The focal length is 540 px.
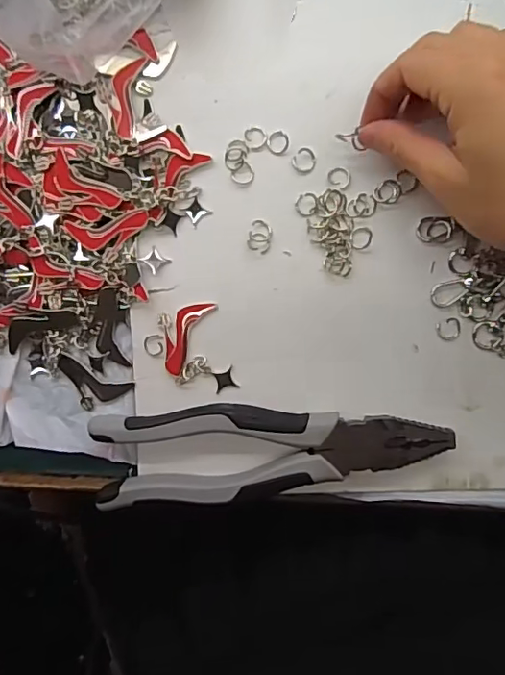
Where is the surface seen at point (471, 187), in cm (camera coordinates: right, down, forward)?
(9.5, -6.5, 23.3)

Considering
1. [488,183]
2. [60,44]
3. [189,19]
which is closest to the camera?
[488,183]

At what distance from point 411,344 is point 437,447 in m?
0.057

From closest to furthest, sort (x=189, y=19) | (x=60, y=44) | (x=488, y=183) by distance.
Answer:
1. (x=488, y=183)
2. (x=60, y=44)
3. (x=189, y=19)

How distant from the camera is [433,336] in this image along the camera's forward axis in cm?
30.1

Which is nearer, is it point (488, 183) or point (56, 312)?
point (488, 183)

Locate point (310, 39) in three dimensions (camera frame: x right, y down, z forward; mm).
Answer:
(32, -164, 298)

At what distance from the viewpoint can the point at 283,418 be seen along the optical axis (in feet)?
0.966

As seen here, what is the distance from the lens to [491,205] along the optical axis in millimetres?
231

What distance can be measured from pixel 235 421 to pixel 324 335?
0.070 metres

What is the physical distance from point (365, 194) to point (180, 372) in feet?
0.473

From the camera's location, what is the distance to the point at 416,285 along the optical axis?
301 millimetres

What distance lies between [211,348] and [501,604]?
22.6 centimetres

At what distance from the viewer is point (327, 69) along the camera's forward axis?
298 mm

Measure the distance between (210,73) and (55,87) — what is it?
0.292 ft

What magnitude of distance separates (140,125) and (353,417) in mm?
202

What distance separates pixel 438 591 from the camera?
309mm

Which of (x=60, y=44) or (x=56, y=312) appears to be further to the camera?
(x=56, y=312)

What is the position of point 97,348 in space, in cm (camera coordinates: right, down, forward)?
(-9.1, 0.6, 31.6)

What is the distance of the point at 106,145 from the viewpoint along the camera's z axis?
30.5 centimetres

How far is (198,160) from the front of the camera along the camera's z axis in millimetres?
302

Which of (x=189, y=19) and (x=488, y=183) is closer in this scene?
(x=488, y=183)

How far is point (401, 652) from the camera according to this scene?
295 mm
